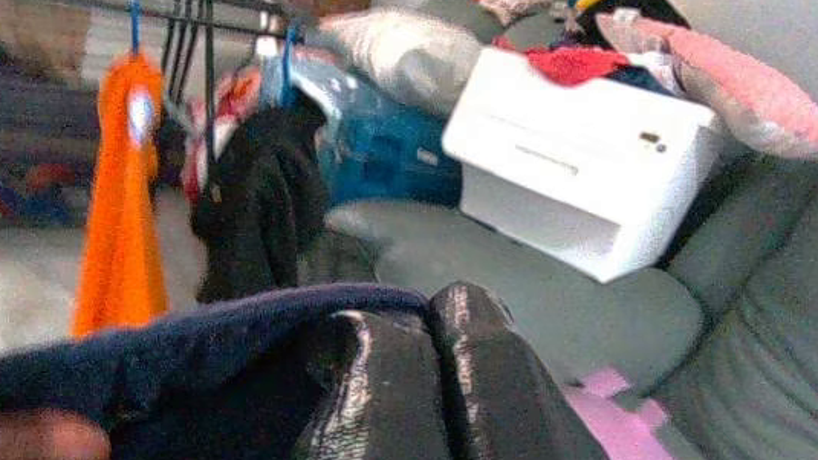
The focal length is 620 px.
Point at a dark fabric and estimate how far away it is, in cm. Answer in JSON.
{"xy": [257, 216], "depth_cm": 78.4}
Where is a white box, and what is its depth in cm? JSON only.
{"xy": [587, 171], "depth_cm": 88.9}
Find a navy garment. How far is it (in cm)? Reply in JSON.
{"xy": [204, 396], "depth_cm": 12.7}
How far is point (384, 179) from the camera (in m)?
1.100
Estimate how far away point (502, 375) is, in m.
0.070
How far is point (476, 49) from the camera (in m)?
1.101
